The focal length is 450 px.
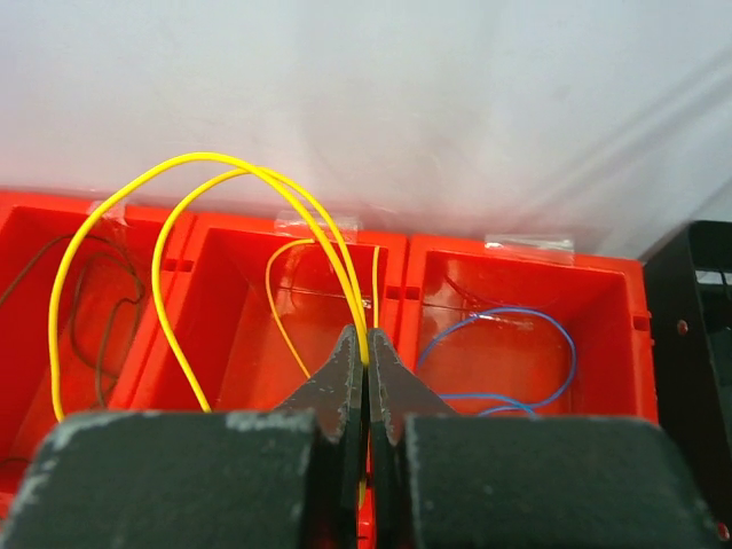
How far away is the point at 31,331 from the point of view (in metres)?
0.28

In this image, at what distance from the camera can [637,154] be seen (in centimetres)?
20.2

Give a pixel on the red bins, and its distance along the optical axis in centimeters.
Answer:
[520, 269], 23.9 centimeters

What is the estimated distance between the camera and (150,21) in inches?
6.38

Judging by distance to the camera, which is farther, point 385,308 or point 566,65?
point 385,308

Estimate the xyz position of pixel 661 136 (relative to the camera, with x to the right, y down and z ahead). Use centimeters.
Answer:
(12.8, -5.9, 19.1)

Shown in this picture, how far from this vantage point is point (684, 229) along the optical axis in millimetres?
245

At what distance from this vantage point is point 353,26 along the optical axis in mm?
157

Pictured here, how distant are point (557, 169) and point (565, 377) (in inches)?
5.35

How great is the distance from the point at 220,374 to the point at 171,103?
0.16m

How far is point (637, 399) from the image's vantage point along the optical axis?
20.1cm

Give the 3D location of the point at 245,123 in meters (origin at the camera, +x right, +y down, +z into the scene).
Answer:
(-0.055, -0.069, 0.205)

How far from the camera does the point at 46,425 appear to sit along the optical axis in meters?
0.28

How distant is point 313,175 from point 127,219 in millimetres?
111

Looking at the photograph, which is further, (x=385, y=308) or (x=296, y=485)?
(x=385, y=308)

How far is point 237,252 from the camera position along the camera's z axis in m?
0.27

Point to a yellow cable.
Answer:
[186,203]

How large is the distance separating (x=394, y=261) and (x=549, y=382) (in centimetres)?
13.1

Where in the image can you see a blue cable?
(574, 360)

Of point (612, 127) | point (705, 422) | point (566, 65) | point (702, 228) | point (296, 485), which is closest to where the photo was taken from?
point (296, 485)
